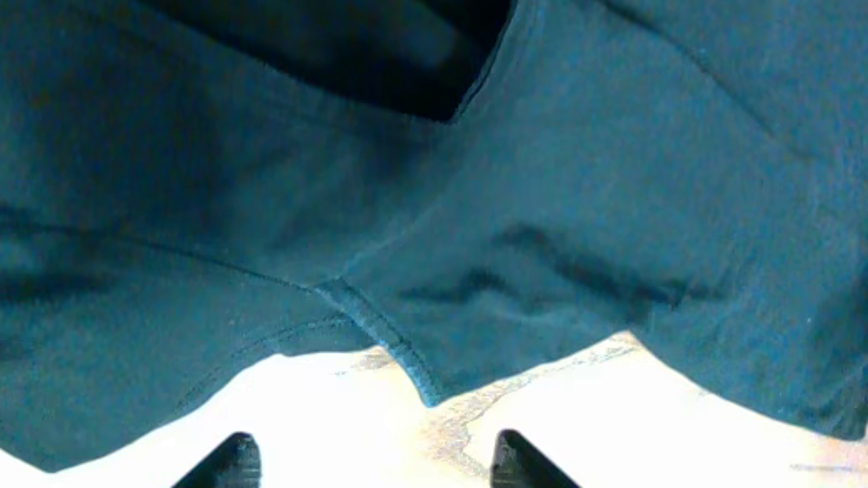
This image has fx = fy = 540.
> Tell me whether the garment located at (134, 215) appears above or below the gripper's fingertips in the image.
above
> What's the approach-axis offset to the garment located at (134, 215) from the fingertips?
around 6.1 cm
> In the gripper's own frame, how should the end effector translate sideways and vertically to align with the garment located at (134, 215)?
left 5.9 cm, up 2.3 cm
